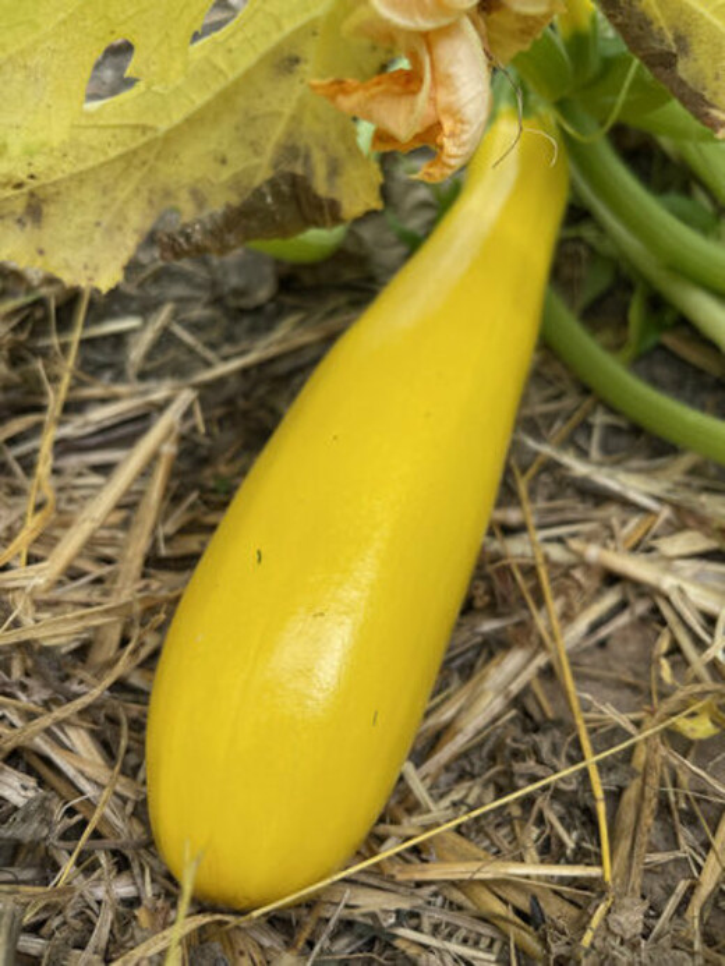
Determine the distance from the yellow zucchini at (354, 552) to the orange flower petal at (458, 95). In centimetres, please. Digits only. 10.7
Hey, how wide's the yellow zucchini, in centimetres? Digits only. 5.7
camera to the dry grass blade at (391, 852) distance pls
In centimetres, please. Digits only. 39.2
